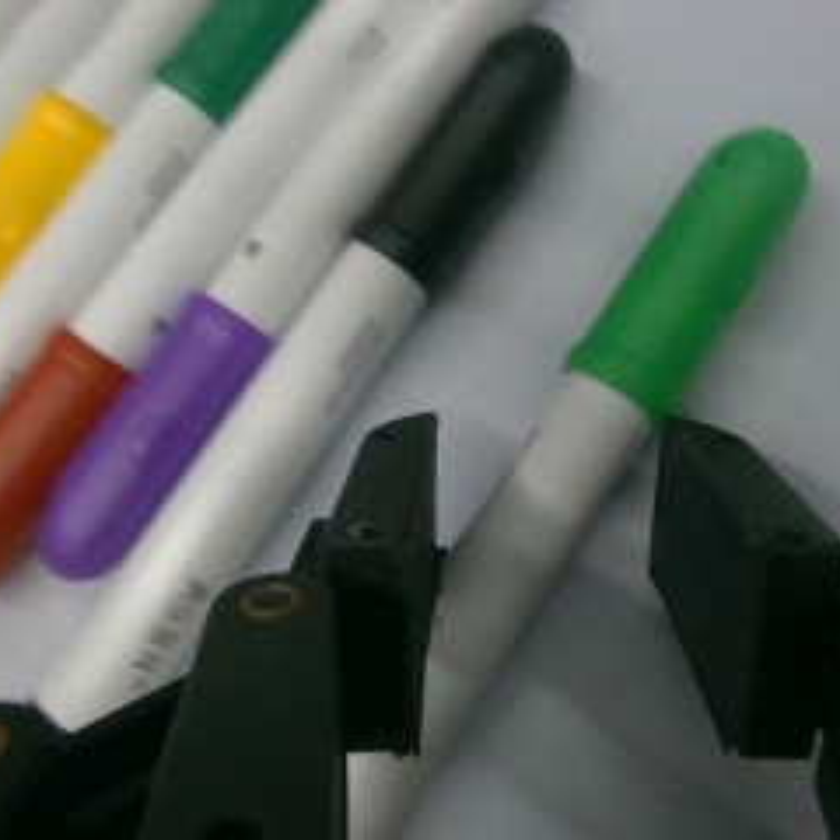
Query: What would the green-capped marker at (684, 285) measure tip to tip, in millimetres?
Result: 46 mm
Query: Please work out how wide the green-capped marker at (684, 285) is. Give it in millimetres.
Result: 16 mm
Query: Please give distance of the black-capped marker at (467, 148) from the green-capped marker at (684, 285). Give it in millimetres.
Result: 39 mm
